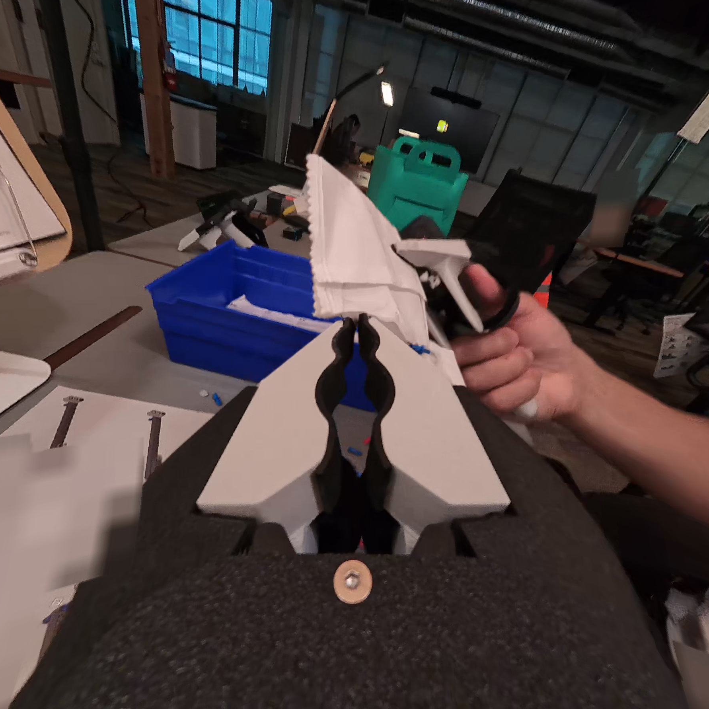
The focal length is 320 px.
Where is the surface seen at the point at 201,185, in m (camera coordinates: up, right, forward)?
(2.086, -1.874, 3.992)

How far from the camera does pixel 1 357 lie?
0.34 metres

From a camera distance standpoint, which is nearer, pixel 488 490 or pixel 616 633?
pixel 616 633

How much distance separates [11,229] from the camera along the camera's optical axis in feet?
0.87

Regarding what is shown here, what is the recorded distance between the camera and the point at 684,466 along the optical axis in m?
0.28

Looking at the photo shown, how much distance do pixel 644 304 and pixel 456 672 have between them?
596.5cm

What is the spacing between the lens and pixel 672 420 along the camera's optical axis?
0.913ft

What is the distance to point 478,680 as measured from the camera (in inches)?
1.57

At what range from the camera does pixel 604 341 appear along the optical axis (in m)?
2.91

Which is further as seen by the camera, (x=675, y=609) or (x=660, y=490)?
(x=675, y=609)

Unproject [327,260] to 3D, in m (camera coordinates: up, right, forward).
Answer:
(0.037, -0.010, 0.125)

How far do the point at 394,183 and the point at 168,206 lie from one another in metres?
2.81

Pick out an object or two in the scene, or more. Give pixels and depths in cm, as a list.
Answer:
- grey table (75,291): 47.1 cm
- white paper parts bag (350,261): 13.1 cm

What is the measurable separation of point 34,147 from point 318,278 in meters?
5.23

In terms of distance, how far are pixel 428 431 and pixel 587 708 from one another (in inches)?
1.96

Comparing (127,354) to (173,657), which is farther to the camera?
(127,354)

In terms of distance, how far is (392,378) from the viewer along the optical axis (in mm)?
99

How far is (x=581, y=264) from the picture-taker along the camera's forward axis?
12.023 ft
